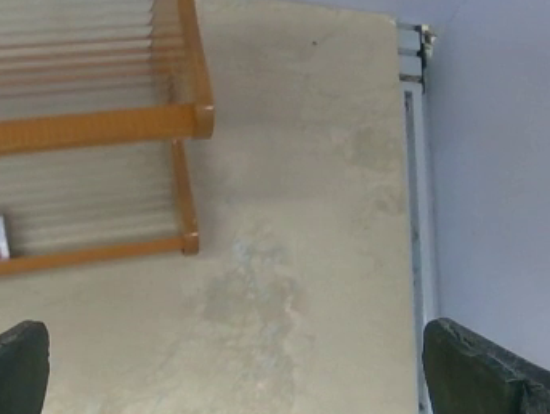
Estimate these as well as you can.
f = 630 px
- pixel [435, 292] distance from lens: 58.9 centimeters.
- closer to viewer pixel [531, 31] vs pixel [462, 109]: Pixel [531, 31].
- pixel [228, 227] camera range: 54.4 centimeters.
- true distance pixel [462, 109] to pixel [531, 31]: 10.6 centimeters.
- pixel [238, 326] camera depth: 51.7 centimeters.
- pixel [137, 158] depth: 54.4 centimeters.
